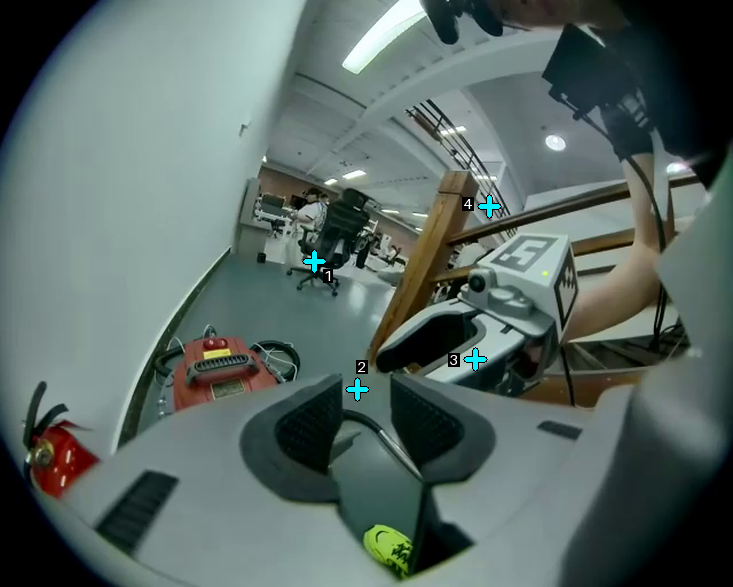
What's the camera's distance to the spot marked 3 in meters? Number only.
0.10
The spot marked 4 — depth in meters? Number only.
3.78
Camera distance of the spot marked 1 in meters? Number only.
1.89
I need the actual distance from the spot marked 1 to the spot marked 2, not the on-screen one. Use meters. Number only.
1.44
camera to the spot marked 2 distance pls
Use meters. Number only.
0.89
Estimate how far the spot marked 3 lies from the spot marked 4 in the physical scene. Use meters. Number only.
5.44
